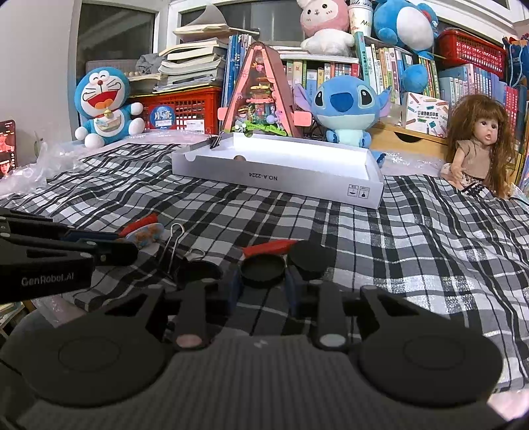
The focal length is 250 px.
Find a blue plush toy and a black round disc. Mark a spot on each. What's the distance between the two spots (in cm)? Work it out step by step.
Blue plush toy: at (344, 105), depth ≈ 42.6 cm
Black round disc: at (261, 271), depth ≈ 14.7 cm
Difference across the image ≈ 28.8 cm
Depth difference = 42.6 − 14.7 = 27.9 cm
Straight-line distance = √(difference across the image² + depth difference²) = √(28.8² + 27.9²) = 40.1 cm
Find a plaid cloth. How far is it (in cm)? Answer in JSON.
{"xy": [450, 251], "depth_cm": 19.8}
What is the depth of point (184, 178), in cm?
34.6
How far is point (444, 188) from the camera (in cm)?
35.2
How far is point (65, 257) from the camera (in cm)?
9.4
